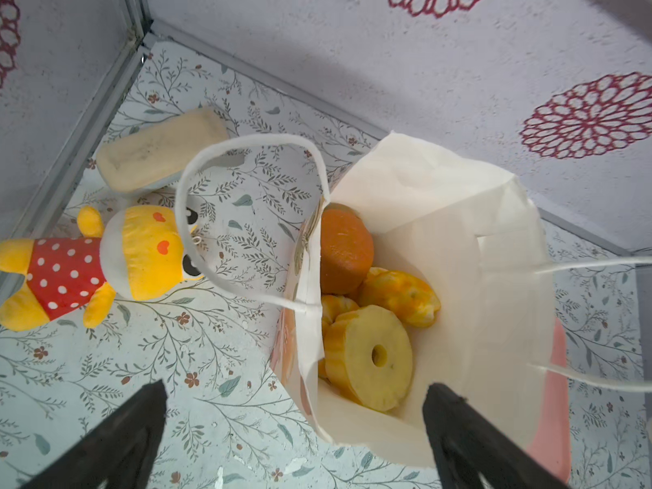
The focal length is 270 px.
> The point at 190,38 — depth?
It's about 45cm away.
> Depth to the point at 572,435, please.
56cm from the camera.
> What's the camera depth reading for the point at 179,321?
Its depth is about 36cm.
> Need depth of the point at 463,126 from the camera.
Roughly 54cm from the viewpoint.
